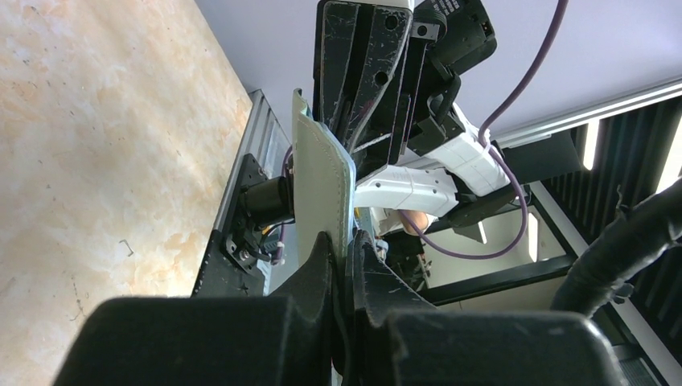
How far off is point column 240, row 142 from whoever took this picture, in m?
Answer:
0.556
Which one is more in the foreground, point column 259, row 219 or point column 309, row 96?
Answer:
point column 259, row 219
Guess how far point column 170, row 270 is from the lens. Measure in m.
Answer:
0.322
